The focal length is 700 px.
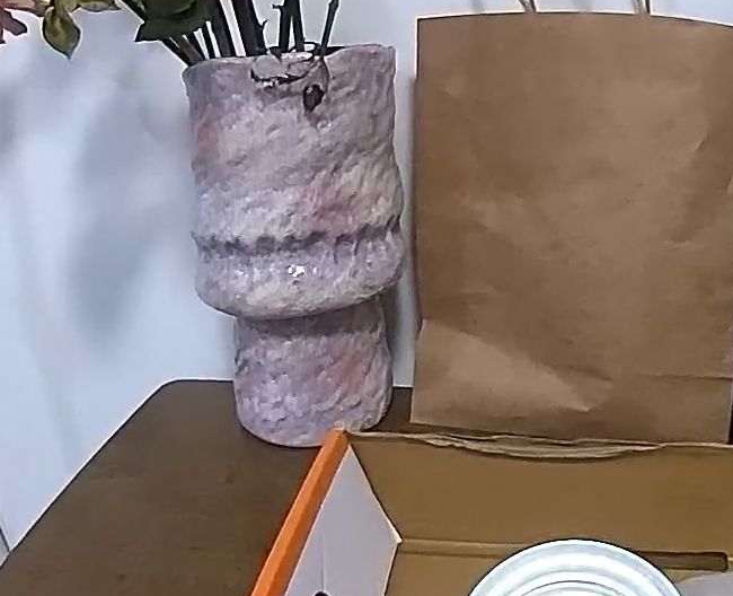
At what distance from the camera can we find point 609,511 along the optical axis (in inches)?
11.78

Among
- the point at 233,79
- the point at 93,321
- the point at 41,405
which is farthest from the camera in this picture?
the point at 41,405

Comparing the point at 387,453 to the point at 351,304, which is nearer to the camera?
the point at 387,453

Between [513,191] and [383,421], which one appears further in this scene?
[383,421]

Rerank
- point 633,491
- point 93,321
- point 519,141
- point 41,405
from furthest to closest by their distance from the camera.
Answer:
point 41,405 > point 93,321 > point 519,141 > point 633,491

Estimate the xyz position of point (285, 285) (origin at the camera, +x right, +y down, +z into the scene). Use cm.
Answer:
(-4.4, -0.8, 38.2)

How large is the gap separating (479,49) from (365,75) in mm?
75

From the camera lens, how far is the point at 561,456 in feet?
0.965

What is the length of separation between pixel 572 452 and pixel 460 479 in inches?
2.11

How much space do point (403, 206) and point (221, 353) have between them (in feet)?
0.663

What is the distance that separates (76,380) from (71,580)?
0.316m

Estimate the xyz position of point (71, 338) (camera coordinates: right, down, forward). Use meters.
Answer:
(-0.276, 0.023, 0.605)

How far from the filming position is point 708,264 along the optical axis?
1.203 feet

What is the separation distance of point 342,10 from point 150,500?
0.331 meters

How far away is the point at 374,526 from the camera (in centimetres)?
31.1

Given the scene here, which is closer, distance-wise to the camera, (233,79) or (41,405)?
(233,79)

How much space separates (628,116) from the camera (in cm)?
36.5

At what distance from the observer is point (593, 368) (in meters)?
0.398

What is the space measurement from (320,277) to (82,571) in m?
0.207

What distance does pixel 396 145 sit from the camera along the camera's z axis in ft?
1.473

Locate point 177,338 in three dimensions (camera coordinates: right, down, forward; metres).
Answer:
(-0.159, 0.027, 0.569)

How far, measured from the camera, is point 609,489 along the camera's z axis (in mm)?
295

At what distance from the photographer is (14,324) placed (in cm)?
62.2
